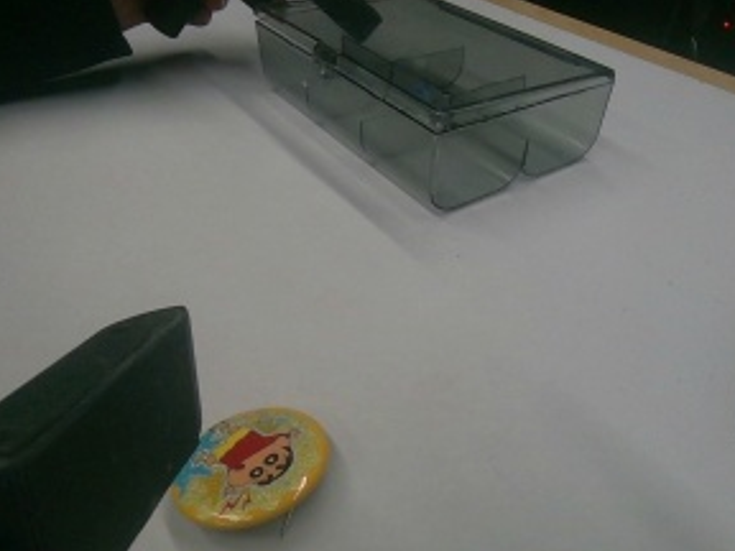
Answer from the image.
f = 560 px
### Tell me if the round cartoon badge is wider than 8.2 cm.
no

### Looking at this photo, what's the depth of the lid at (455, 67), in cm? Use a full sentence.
The z-distance from the camera to the lid at (455, 67) is 37.5 cm.

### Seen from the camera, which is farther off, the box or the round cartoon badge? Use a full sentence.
Between the box and the round cartoon badge, the one lying at greater depth is the box.

